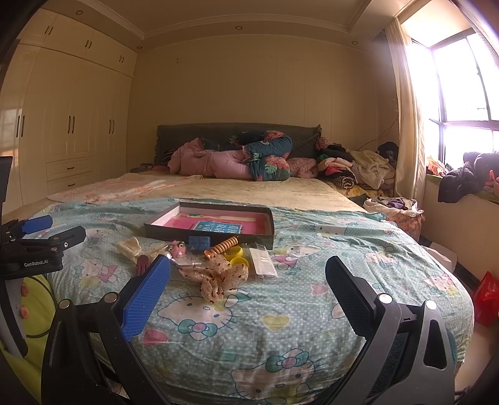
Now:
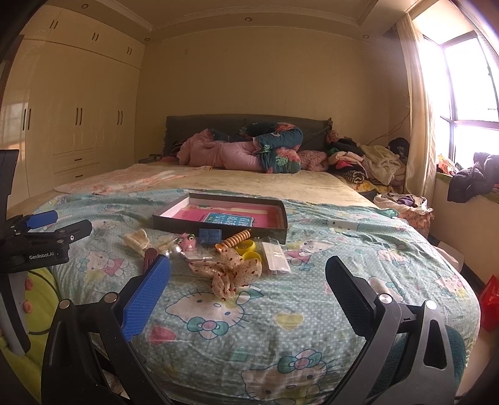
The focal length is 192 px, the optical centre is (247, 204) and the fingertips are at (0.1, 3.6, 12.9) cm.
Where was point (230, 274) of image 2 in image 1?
[218, 279]
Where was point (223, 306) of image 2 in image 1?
[212, 309]
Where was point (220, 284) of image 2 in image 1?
[209, 288]
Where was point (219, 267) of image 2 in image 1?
[208, 272]
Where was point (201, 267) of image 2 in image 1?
[191, 272]
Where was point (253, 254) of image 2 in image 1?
[240, 260]
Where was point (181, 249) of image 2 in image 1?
[171, 256]
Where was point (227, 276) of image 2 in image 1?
[215, 280]
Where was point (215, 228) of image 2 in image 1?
[204, 235]
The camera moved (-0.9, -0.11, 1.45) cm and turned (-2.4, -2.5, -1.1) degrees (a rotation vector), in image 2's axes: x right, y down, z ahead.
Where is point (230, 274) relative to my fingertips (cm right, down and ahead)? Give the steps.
Match in image 1: (218, 279)
Lens distortion: small
With the camera's turn undone = (218, 279) rotated by (2.4, 2.5, 1.1) degrees = (226, 269)
Shift in y = 269 - 274 = -5 px, too small to triangulate
Depth by eye ≈ 26.5 cm
Right of the camera ≈ -2.5 cm
Down from the camera ≈ 10.3 cm
From the fingertips = (right, down, depth) - fingertips = (-2.5, 10.3, 26.5) - (0.1, 3.6, 12.9) = (-2.6, 6.7, 13.6) cm
Would closing now pinch that exact spot? no
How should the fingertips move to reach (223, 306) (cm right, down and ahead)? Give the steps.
Match in image 1: (212, 309)
Lens distortion: too large to triangulate
Depth by eye ≈ 23.0 cm
Right of the camera ≈ -3.3 cm
Down from the camera ≈ 13.8 cm
From the fingertips = (right, down, depth) - fingertips = (-3.3, 13.8, 23.0) - (0.1, 3.6, 12.9) = (-3.4, 10.2, 10.1) cm
Would closing now pinch that exact spot? no
